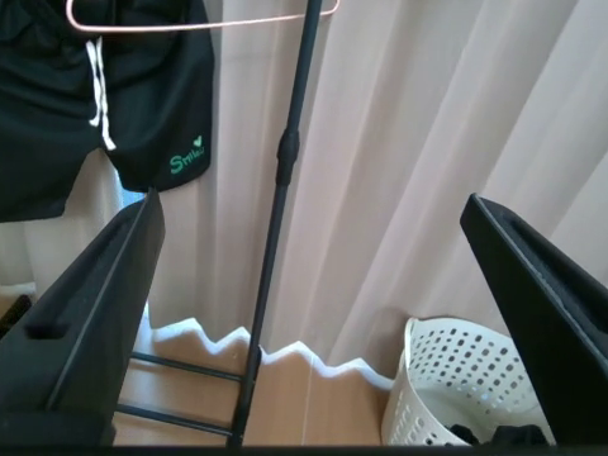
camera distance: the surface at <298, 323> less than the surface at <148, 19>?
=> Nope
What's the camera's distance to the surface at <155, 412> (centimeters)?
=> 108.6
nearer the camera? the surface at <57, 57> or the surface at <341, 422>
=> surface at <57, 57>
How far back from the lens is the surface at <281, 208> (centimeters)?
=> 70.3
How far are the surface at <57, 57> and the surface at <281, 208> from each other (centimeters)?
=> 39.9
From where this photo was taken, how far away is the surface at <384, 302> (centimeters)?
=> 115.1
